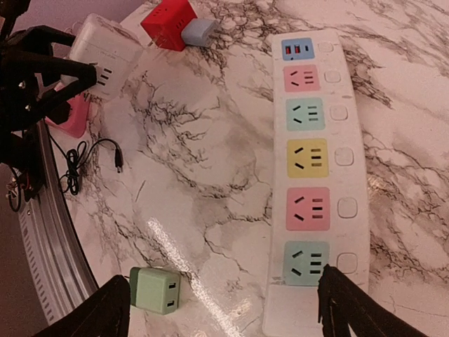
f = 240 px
Q: Tracing a straight line with your finger from the plug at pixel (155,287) toward the white power strip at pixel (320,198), do you move right or left?
A: Right.
Q: Which way, leftward or rightward in the camera's view, must the plug be slid to knock into the white power strip?
A: Rightward.
Q: A caption banner slides in from one edge of the photo. From which edge, bottom or top, must it come to cover the plug before the white power strip?
A: Bottom.
